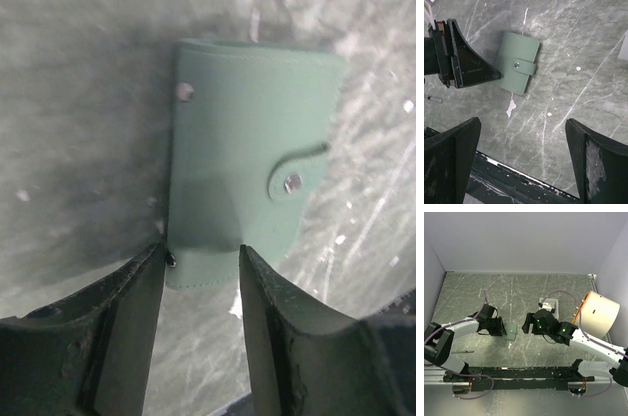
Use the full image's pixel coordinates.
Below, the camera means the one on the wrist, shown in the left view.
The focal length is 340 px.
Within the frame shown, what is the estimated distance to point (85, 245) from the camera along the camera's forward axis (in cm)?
13.7

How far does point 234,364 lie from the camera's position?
0.25m

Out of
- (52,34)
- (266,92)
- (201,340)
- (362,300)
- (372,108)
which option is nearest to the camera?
(52,34)

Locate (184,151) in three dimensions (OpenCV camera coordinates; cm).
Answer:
(-0.8, -2.0, 12.4)

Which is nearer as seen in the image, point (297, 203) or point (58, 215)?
point (58, 215)

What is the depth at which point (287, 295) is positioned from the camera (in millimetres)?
91

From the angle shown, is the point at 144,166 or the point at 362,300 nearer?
the point at 144,166

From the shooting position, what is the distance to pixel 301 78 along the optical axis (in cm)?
12.8

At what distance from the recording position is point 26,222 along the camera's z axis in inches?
4.74

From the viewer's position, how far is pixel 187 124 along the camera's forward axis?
0.393 ft

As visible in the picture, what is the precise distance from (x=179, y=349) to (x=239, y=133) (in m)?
0.14

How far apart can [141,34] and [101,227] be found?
72mm

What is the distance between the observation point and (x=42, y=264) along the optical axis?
0.13 m

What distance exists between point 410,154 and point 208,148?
0.569ft

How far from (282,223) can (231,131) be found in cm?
5.9

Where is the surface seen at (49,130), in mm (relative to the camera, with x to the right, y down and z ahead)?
(-51, -25, 110)

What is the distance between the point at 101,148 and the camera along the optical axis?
121 mm

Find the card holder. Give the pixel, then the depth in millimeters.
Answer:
[255, 147], 130 millimeters
